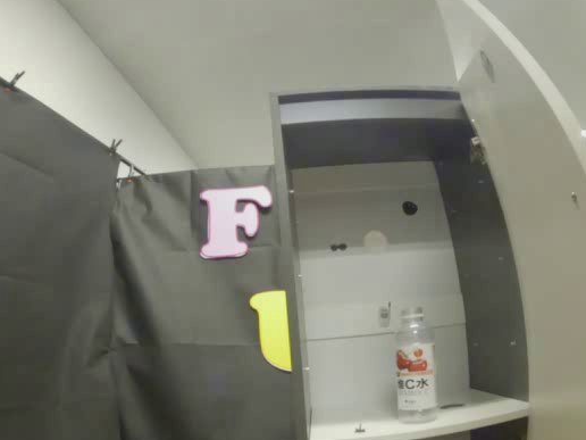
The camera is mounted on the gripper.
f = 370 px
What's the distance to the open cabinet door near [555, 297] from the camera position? It's about 388 mm away.
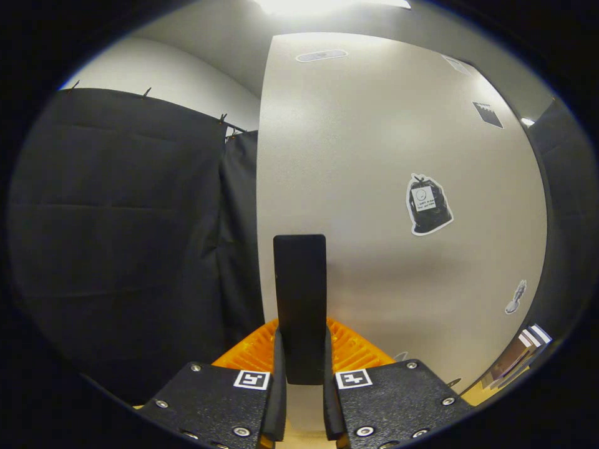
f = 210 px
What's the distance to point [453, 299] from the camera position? It's about 120 mm away.
